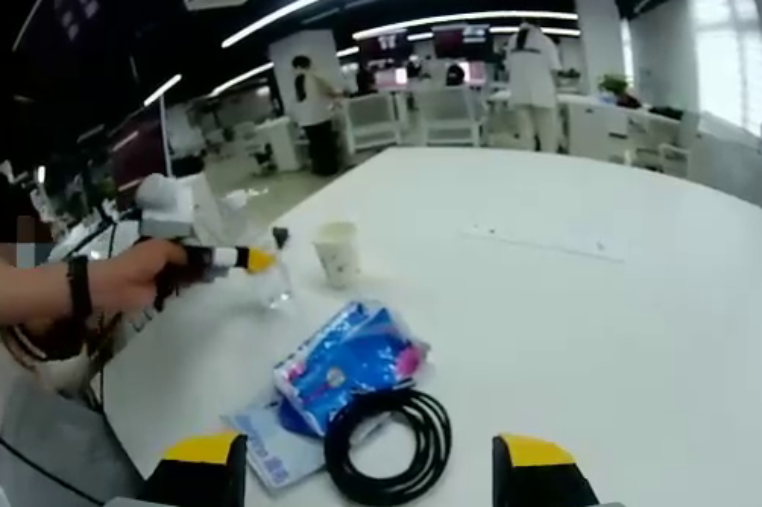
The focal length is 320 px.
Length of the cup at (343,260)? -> 99 mm
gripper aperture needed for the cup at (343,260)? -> 53 mm
